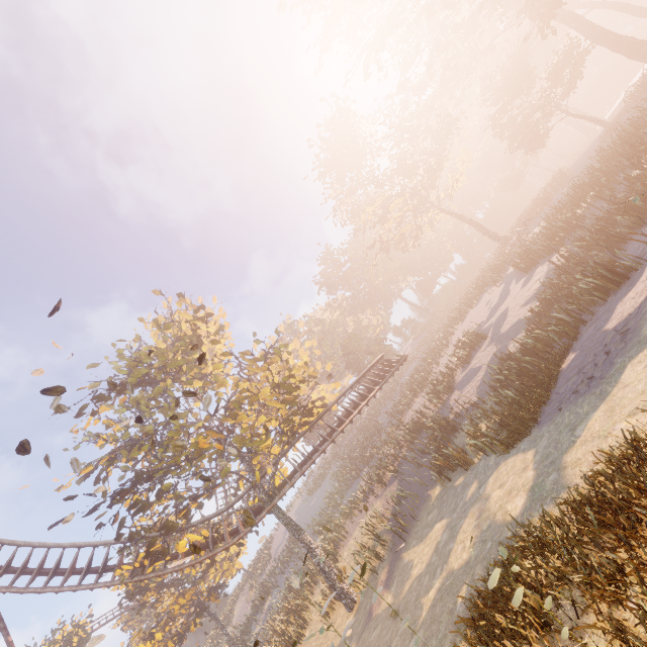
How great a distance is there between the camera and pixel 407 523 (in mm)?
16828

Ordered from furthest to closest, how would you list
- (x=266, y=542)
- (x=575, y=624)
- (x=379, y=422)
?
(x=266, y=542), (x=379, y=422), (x=575, y=624)

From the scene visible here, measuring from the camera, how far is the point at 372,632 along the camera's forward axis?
12.6m

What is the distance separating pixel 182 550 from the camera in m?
16.1

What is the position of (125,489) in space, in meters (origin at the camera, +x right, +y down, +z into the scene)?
(-8.35, 7.03, 13.67)

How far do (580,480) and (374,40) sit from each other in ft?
132

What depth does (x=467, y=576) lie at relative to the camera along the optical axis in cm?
810

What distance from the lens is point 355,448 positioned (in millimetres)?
49500

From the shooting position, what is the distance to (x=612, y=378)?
25.5 feet

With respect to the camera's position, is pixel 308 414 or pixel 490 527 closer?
pixel 490 527

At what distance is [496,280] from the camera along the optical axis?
31625 millimetres

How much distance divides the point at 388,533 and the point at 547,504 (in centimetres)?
1391

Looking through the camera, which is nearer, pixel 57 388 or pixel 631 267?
pixel 57 388

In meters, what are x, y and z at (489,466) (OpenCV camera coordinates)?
(6.27, 5.39, 12.20)

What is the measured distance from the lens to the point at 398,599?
1203 centimetres

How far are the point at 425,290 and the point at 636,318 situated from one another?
65.9 meters

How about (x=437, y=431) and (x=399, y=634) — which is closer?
(x=399, y=634)

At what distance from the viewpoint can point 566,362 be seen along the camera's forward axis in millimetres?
11695

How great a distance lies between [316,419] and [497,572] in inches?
758

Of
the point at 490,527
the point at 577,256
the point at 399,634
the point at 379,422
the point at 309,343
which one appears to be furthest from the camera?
the point at 379,422

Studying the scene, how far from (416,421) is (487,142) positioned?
5328cm

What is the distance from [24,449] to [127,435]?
11.7 metres

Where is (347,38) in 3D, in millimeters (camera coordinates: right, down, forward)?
(2880, -34500, 39219)
